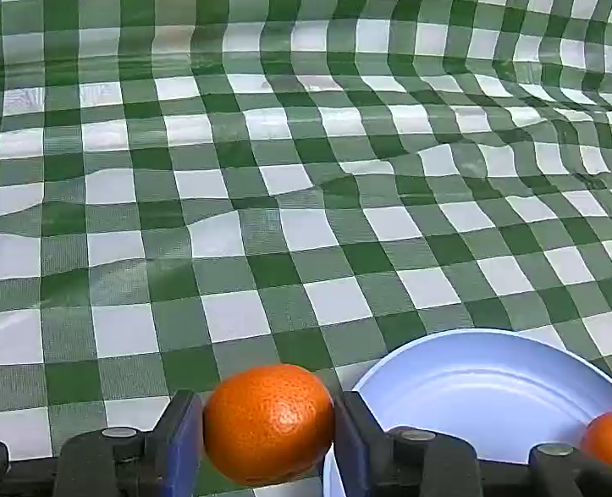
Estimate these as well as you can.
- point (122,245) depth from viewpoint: 14 in.
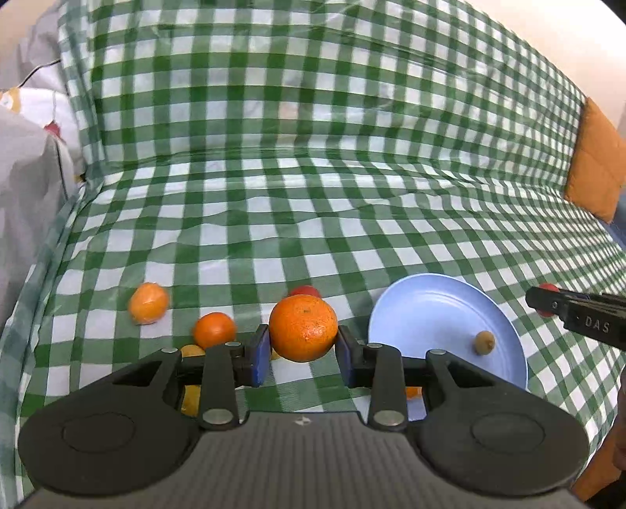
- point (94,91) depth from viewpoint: 12 in.
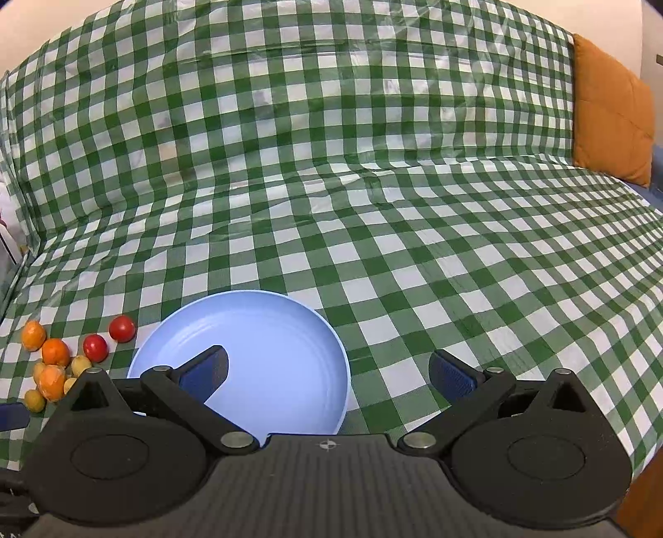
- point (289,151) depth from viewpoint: 21 in.
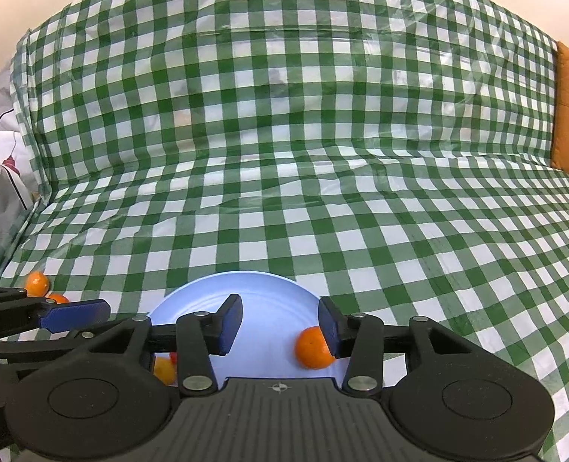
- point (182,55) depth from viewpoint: 16 in.
